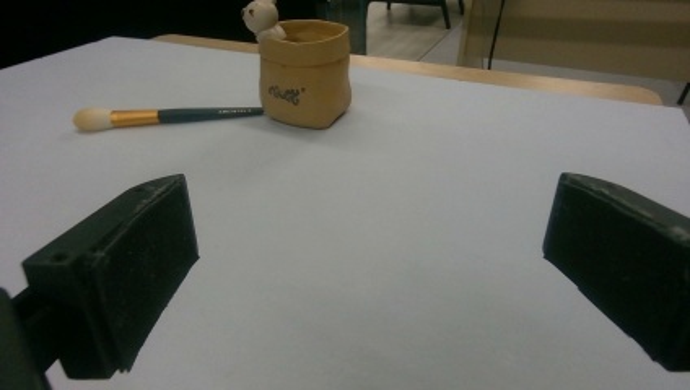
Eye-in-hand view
[request] Give me the range from the camera to the pot at 305,77. Tell me briefly.
[reply] 29.0 centimetres.
[request] what depth is the brush at 166,114 at
Tell me briefly.
[reply] Around 34.2 centimetres.
[request] Give an estimate of the distance between the pot at 305,77 and the brush at 166,114. Tell me briefly.
[reply] Looks like 15.0 centimetres.
[request] depth of the spot at 573,158
Tell me briefly.
[reply] About 25.3 centimetres from the camera.
